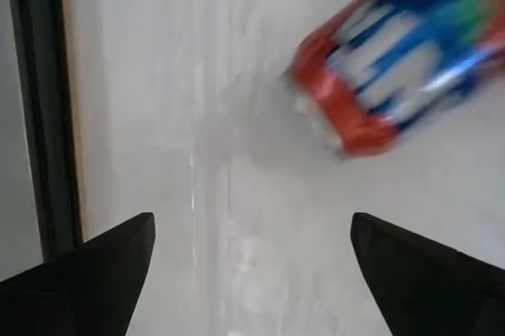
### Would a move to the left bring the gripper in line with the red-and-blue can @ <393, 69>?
Nope

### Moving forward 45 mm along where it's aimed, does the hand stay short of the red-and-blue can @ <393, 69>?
Nope

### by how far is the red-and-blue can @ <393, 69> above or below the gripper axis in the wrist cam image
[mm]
53 up

